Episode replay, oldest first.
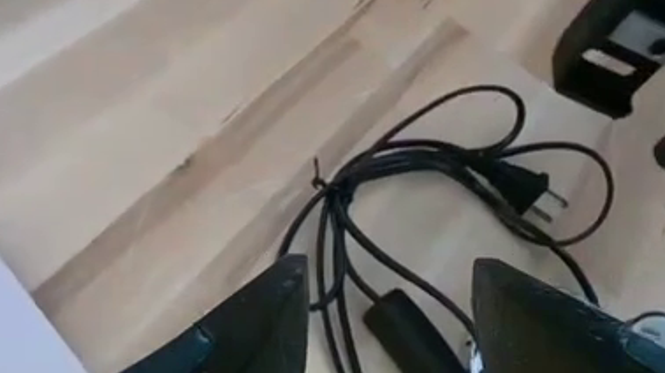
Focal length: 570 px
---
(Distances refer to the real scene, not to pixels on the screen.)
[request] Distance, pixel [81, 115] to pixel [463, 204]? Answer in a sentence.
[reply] It comes to 20.2 cm.
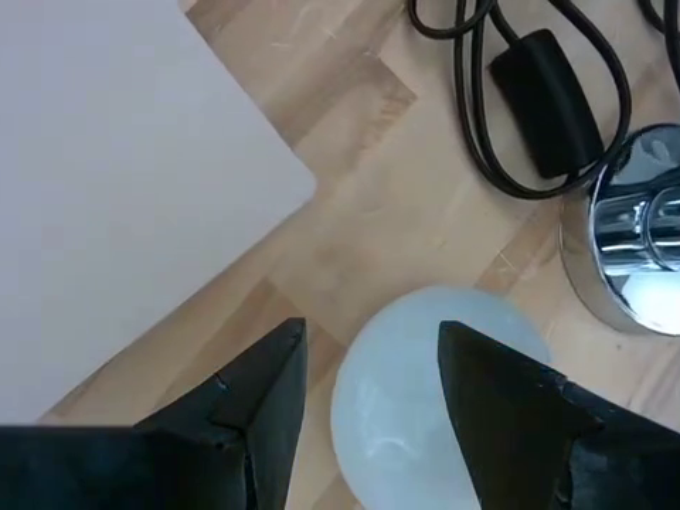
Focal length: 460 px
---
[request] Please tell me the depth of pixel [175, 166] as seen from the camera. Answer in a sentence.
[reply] That's 16.0 cm.
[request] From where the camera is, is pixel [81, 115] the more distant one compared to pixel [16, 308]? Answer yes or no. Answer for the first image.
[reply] Yes.
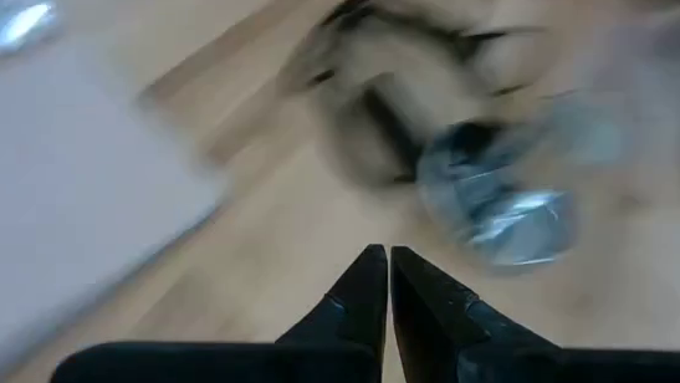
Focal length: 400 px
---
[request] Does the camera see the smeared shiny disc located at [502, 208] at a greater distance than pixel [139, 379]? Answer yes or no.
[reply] Yes.
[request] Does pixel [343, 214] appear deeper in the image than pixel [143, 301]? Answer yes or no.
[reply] Yes.
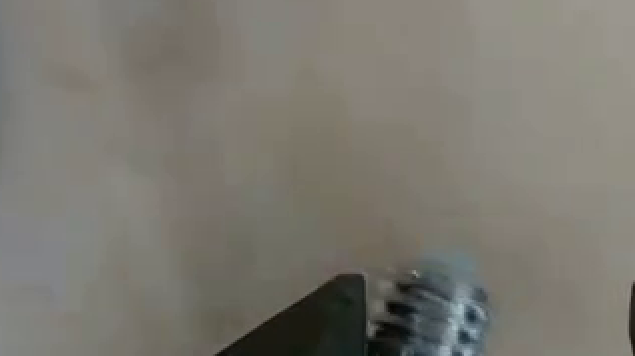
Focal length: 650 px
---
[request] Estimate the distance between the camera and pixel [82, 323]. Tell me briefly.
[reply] Close to 13.1 cm.
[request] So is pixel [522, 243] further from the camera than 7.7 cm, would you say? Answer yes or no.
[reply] Yes.
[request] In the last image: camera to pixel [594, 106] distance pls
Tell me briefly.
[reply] 13.0 cm from the camera.
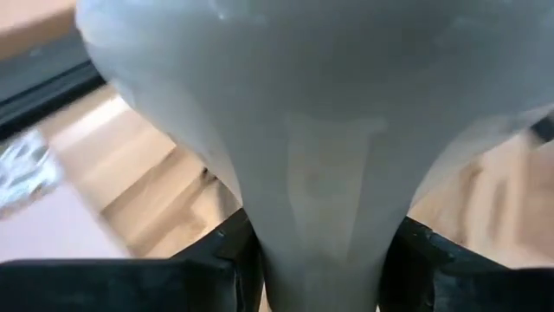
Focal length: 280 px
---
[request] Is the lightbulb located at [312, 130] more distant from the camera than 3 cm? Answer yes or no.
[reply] Yes.
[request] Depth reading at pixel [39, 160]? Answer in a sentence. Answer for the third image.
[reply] Pixel [39, 160] sits about 18.6 cm away.
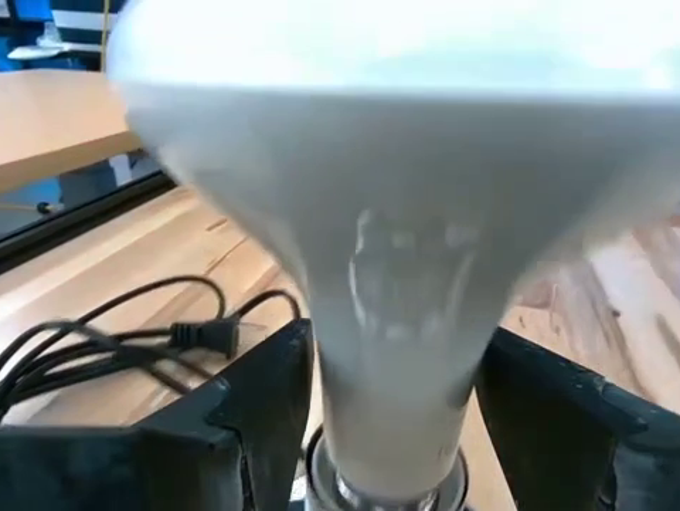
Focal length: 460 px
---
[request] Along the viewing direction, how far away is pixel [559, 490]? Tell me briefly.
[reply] 6.7 cm from the camera.
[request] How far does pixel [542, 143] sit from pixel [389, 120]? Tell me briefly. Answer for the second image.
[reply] Best guess: 6.9 cm.
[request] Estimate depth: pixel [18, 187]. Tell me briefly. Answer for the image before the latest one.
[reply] Approximately 25.9 cm.
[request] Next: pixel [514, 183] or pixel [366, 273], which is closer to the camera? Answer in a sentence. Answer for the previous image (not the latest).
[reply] Pretty sure it's pixel [366, 273].
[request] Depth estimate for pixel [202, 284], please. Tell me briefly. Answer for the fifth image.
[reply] Around 4.4 cm.
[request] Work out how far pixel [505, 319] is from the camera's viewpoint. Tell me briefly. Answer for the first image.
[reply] Approximately 8.5 cm.
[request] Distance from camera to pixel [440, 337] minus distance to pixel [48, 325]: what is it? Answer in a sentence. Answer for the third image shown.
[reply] That's about -9.5 cm.
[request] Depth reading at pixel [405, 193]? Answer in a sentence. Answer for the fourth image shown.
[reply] I'd say 13.0 cm.
